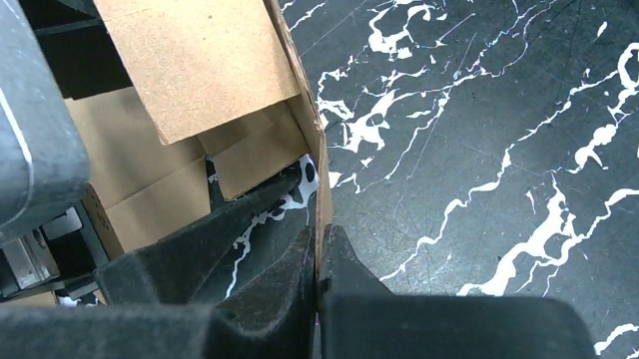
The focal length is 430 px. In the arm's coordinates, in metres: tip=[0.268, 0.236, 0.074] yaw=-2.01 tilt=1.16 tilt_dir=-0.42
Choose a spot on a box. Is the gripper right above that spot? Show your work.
Box: pixel (220, 102)
Spot straight below the gripper: (332, 256)
Error right in the image ≈ -0.027 m
Error up in the image ≈ 0.035 m
Image right, in the arm's axes = (cos(yaw), sin(yaw)) = (cos(-2.01), sin(-2.01)) = (-0.425, -0.905)
Image up, in the arm's axes = (-sin(yaw), cos(yaw)) = (0.905, -0.425)
Move = error right × image right + error up × image up = -0.027 × (-0.425, -0.905) + 0.035 × (0.905, -0.425) = (0.043, 0.010) m
New position = tip + move = (0.268, 0.236) + (0.043, 0.010) = (0.311, 0.246) m
Distance to move = √(0.043² + 0.010²) = 0.044 m
Lined up (within 0.02 m)? 0.044 ≥ 0.02, so no
